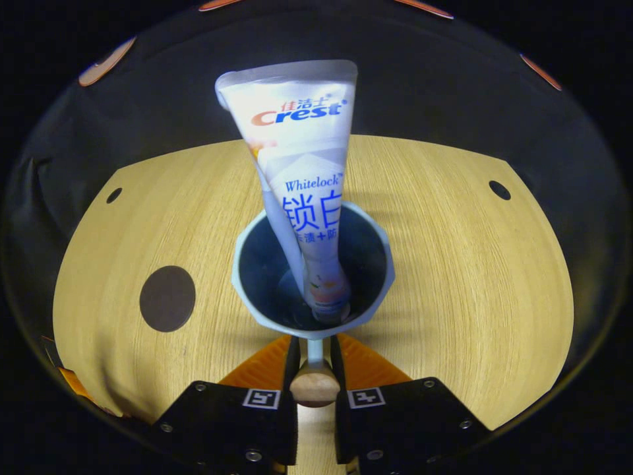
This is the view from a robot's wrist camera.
Please compare the spot at [211, 207] and the spot at [420, 237] and say which is nearer to the camera.

The spot at [420, 237]

Please compare the spot at [461, 309] and the desk located at [448, 264] and say which is nearer to the camera.

The spot at [461, 309]

Please compare the spot at [225, 180] and the spot at [182, 301] and say which is nearer to the camera.

The spot at [182, 301]

Please compare the spot at [358, 162] and the spot at [470, 283] and say which is nearer to the camera.

The spot at [470, 283]

What's the distance between the spot at [182, 301] and the desk located at [448, 264]?

About 30.2 cm

